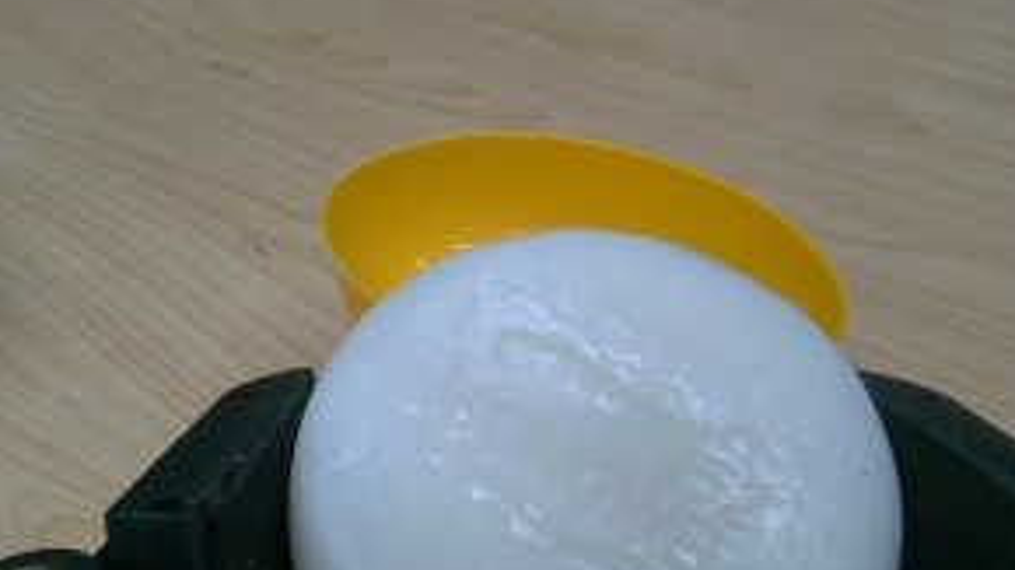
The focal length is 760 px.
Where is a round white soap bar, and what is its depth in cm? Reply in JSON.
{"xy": [600, 501], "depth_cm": 7.2}
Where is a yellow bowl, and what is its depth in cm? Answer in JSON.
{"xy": [446, 194], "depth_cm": 20.9}
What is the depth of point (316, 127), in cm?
30.9
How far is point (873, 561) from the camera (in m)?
0.072
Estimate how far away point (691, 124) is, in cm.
29.0
